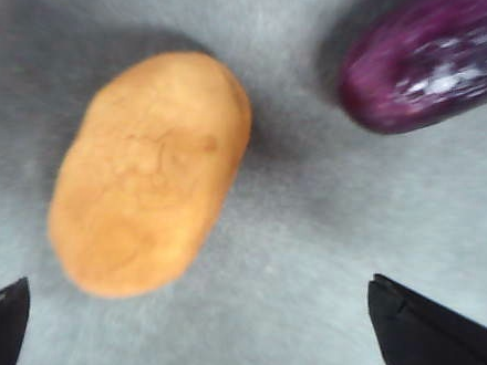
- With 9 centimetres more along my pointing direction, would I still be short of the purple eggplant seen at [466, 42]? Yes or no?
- No
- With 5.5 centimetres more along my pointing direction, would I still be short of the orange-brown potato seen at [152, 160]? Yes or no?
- No
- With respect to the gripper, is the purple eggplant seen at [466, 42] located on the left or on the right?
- Right, that's it.
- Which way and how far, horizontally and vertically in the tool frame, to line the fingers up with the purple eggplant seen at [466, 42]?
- You'd move 7.7 centimetres right and 6.1 centimetres up.
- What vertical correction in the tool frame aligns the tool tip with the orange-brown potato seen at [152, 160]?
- Move the gripper 2.6 centimetres up.
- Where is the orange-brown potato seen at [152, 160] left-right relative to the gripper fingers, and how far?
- From here, 1.5 centimetres left.
